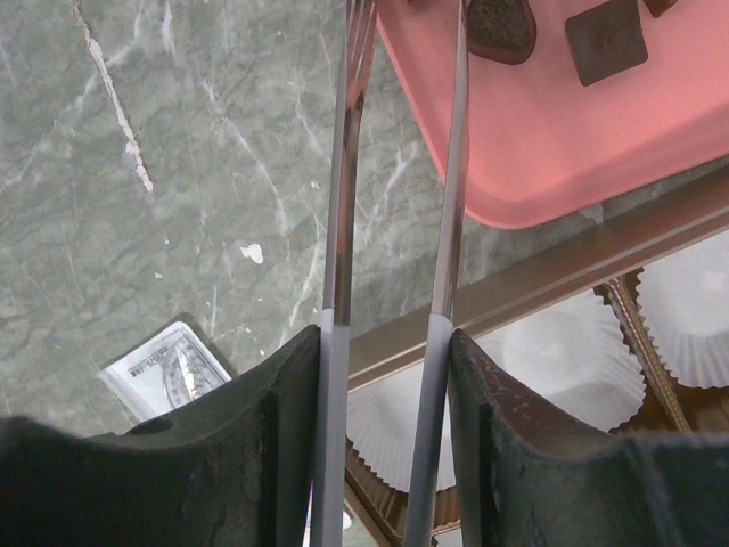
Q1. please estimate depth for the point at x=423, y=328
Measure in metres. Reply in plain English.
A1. The point at x=423, y=328 lies at roughly 0.234 metres from the camera.

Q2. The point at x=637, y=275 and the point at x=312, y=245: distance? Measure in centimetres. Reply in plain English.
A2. The vector from the point at x=637, y=275 to the point at x=312, y=245 has a length of 16.0 centimetres.

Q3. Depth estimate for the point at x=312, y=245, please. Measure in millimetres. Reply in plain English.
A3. In camera coordinates, the point at x=312, y=245 has a depth of 267 millimetres.

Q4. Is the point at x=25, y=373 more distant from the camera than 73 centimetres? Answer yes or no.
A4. No.

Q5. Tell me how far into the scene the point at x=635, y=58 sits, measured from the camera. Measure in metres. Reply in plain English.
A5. The camera sees the point at x=635, y=58 at a depth of 0.185 metres.

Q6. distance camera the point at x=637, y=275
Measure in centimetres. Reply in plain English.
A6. The estimated depth of the point at x=637, y=275 from the camera is 20.3 centimetres.

